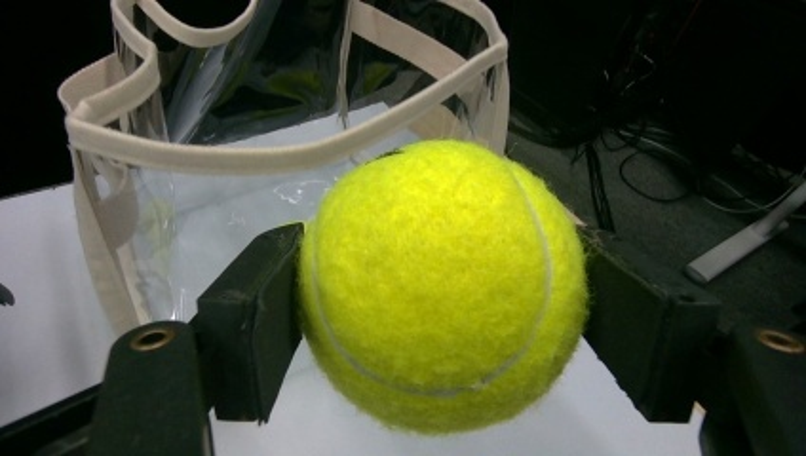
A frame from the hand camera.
Could you tell me the width of the tennis ball at (443, 289), in inches? 1.9
How far into the scene is the tennis ball at (443, 289), counting from the camera, in inches? 2.3
